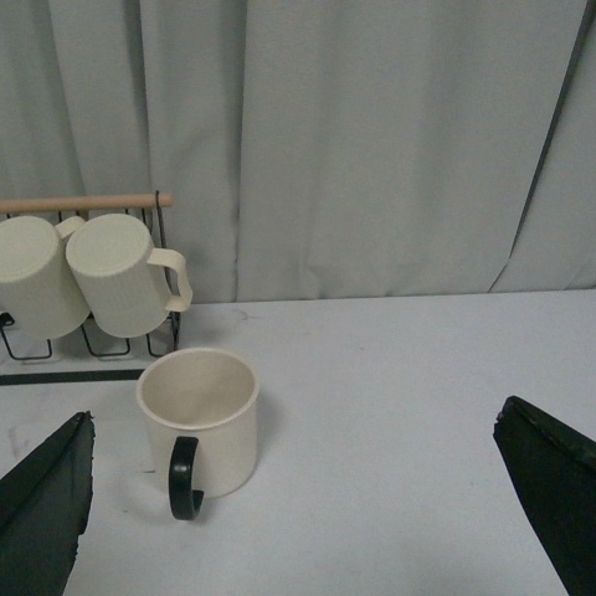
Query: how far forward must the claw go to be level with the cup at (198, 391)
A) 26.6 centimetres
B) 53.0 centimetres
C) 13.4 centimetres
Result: A
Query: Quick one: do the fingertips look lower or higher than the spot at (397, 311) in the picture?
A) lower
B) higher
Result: A
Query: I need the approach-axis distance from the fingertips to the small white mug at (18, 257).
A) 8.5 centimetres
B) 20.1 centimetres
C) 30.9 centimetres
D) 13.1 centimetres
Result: C
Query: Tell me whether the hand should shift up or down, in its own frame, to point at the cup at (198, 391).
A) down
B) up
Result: A
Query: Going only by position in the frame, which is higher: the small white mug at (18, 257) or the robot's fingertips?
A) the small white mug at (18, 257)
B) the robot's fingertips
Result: A
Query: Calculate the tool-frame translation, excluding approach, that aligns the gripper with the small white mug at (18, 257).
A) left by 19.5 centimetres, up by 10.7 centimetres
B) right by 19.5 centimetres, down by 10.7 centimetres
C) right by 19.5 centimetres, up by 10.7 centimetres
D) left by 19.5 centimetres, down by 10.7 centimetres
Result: D
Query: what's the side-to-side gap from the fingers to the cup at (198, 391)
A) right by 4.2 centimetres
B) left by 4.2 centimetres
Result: B
